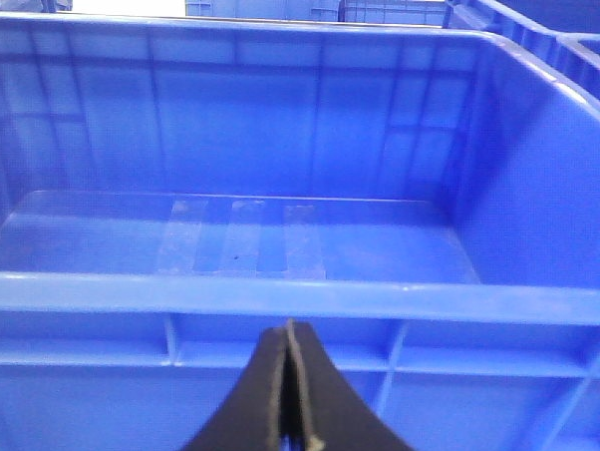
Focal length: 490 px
lateral move to align with the blue crate at (x=182, y=185) ... left 8.9cm
viewer distance to the blue crate at (x=182, y=185) ... 44.7cm
